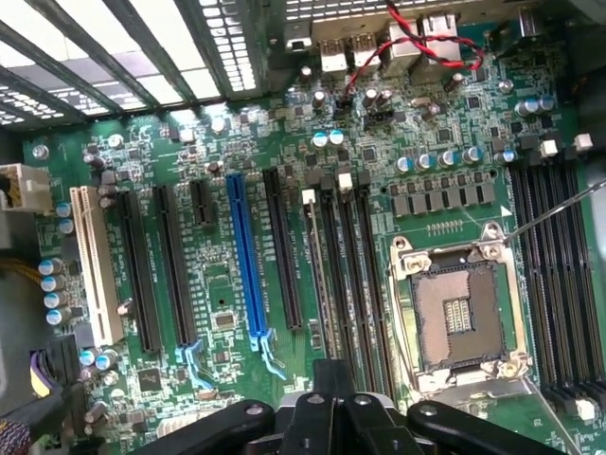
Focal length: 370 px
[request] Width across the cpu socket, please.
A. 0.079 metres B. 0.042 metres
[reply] A.
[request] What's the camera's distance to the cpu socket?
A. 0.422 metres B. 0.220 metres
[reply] B.
